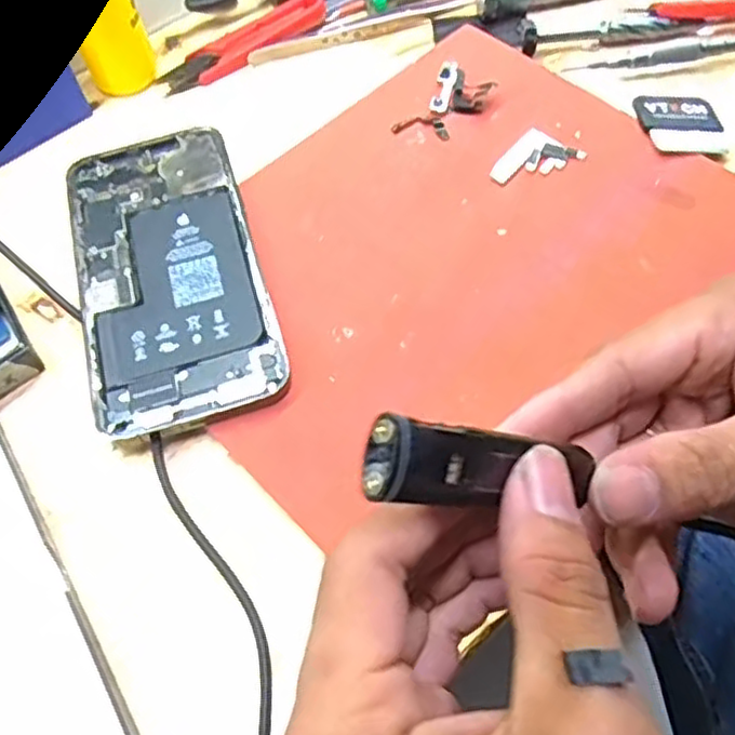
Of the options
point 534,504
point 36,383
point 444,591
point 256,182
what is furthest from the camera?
point 256,182

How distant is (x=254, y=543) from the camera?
0.265m

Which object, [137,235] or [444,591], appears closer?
[444,591]

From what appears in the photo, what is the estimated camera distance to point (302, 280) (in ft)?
1.035

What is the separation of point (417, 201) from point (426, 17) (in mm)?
143

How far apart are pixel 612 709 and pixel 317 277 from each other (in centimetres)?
21.9

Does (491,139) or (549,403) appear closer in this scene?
(549,403)

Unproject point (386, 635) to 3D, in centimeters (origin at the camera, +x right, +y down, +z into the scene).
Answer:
(0.4, 5.2, 14.4)

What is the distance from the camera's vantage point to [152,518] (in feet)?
0.890

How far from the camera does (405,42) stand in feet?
1.319

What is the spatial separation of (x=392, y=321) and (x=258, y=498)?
8.9 centimetres

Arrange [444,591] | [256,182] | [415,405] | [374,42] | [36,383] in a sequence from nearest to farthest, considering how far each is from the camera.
1. [444,591]
2. [415,405]
3. [36,383]
4. [256,182]
5. [374,42]

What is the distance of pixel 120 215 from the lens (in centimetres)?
33.7

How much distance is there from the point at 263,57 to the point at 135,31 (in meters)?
0.068

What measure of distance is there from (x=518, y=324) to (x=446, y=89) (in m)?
0.139

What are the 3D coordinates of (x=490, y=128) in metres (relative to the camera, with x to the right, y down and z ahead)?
(0.059, -0.115, 0.356)

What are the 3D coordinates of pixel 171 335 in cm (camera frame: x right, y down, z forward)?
(-8.0, -1.3, 30.1)

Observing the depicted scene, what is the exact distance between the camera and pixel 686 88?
367 mm

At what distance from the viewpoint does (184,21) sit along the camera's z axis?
41.9cm

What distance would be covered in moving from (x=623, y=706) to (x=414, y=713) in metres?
0.038

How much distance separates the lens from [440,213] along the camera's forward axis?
0.332 m

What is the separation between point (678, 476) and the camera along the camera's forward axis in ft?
0.616

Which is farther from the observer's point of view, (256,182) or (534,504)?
(256,182)
